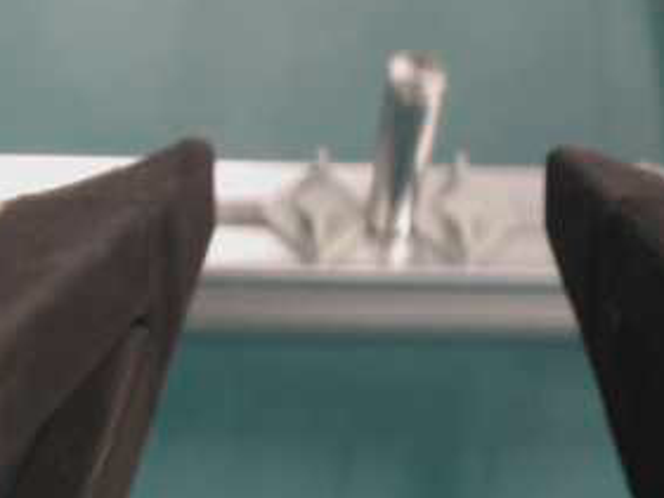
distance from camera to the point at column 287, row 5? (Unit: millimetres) 417 millimetres
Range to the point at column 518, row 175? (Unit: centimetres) 35.5 centimetres
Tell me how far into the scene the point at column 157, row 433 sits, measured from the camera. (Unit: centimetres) 34.4 centimetres
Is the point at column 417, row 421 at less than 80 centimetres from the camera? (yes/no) Yes
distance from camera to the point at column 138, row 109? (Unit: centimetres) 39.2 centimetres
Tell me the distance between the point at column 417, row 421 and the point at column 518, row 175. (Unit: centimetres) 6.2 centimetres
